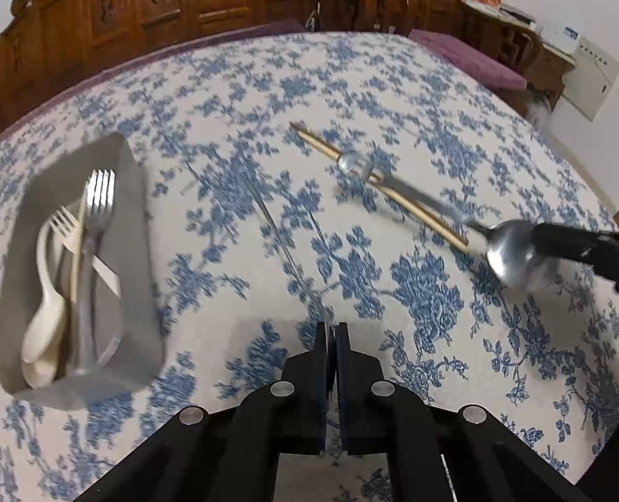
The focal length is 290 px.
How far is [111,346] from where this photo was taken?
0.111m

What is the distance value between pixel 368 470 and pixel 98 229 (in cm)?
27.1

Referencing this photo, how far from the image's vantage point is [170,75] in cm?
39.1

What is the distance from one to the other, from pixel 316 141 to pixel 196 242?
0.483 feet

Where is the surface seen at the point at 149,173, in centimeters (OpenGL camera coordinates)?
(-15.8, 7.6, -25.0)

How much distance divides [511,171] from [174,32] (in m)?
1.210

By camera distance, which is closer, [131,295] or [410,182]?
[131,295]

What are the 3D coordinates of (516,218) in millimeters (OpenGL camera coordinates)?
(199, 33, -230)

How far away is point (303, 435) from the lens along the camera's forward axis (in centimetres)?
6.5

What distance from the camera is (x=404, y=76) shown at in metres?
0.389

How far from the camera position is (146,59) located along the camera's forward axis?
30.10 inches

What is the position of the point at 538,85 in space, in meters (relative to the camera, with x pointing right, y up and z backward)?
(1.166, 0.885, -0.991)

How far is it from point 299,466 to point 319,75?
0.443 meters

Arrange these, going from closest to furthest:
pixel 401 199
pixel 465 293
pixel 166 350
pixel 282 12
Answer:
pixel 166 350 < pixel 465 293 < pixel 401 199 < pixel 282 12

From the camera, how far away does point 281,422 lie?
0.070 m

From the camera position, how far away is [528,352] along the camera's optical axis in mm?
159

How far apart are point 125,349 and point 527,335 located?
0.258 m

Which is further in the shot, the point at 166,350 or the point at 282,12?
the point at 282,12

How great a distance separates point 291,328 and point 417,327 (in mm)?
80

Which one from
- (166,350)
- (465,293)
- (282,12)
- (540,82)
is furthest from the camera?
(540,82)

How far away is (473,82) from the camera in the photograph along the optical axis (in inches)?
16.59

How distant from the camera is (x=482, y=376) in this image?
153 millimetres

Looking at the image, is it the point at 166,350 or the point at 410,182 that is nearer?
the point at 166,350
